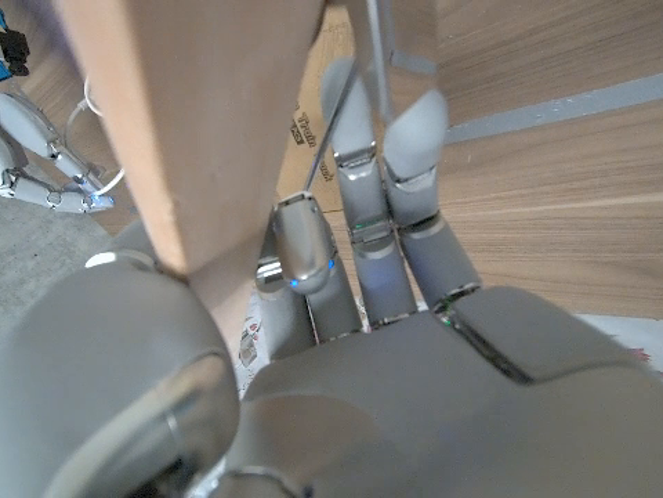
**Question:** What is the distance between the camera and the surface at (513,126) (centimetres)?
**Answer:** ~30.1 centimetres.

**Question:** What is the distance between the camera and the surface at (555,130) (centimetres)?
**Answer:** ~29.3 centimetres.

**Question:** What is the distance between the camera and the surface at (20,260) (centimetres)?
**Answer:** ~66.0 centimetres.

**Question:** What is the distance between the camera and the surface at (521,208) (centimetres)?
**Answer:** ~35.4 centimetres.

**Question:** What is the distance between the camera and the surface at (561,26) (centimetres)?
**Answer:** ~24.5 centimetres.

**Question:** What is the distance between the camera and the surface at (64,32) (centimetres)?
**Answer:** ~39.0 centimetres.

